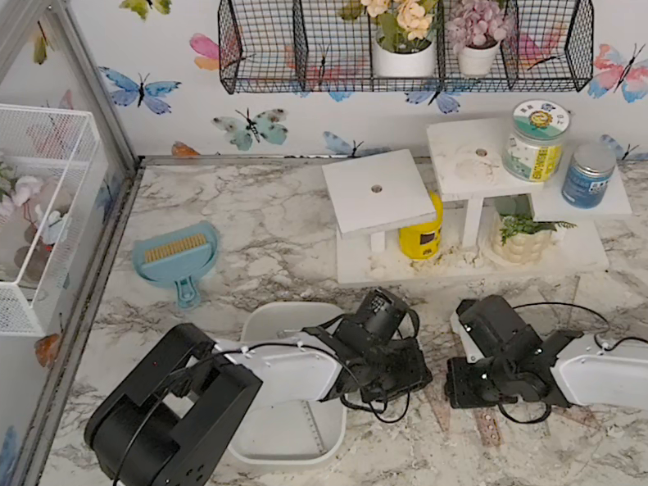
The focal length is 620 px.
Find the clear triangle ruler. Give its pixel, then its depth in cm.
(561, 299), 104.1 cm
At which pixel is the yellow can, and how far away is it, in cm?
(420, 242), 102.1 cm
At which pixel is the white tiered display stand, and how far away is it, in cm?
(461, 216), 103.0 cm
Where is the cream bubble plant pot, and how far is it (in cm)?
(522, 240), 100.2 cm
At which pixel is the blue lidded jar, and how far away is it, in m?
(591, 165), 0.894 m
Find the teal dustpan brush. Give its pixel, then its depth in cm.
(177, 256), 107.3 cm
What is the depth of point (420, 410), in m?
0.915
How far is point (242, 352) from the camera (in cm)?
54.6
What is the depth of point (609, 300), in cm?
104.0
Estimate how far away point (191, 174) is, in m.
1.228
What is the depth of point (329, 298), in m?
1.037
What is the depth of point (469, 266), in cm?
106.0
